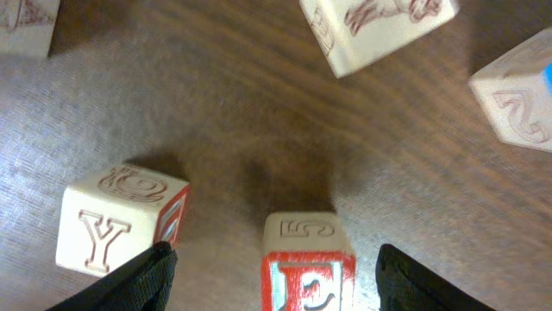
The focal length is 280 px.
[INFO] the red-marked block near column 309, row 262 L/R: right
